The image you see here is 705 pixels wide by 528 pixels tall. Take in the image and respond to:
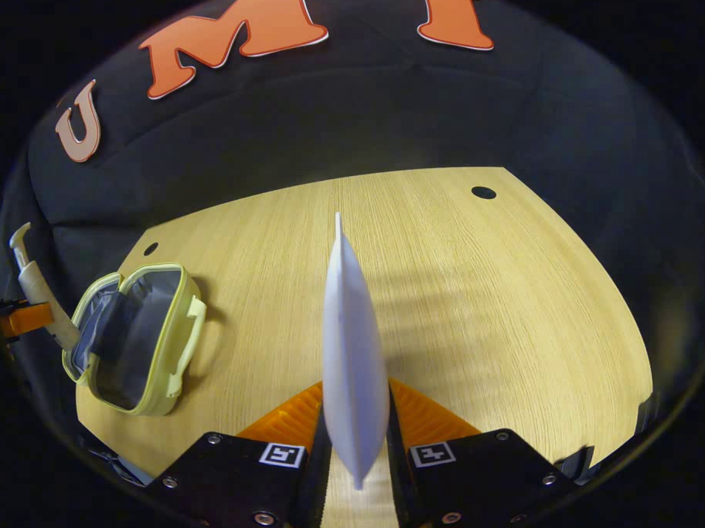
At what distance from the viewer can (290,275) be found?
14.77 inches

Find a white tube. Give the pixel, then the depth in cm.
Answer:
(352, 360), 9.6 cm

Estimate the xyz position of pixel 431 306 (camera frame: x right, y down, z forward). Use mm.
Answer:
(99, 59, 295)

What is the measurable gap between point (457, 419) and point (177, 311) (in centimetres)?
35.2

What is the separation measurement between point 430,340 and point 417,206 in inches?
11.34

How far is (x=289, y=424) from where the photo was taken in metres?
0.086

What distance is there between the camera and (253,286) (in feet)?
1.224

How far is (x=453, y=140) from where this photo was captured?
45.1 centimetres

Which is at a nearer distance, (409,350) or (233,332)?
(409,350)

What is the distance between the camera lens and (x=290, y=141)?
17.28 inches

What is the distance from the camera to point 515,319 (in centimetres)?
25.6

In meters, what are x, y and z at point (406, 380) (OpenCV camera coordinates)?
(0.058, 0.141, 0.233)

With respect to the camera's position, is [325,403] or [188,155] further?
[188,155]

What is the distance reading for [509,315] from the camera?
26.3cm

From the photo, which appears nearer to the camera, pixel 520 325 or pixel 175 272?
pixel 520 325

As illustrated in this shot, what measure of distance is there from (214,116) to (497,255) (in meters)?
0.584

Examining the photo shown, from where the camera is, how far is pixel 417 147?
47.2cm

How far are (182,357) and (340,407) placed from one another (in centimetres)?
28.0
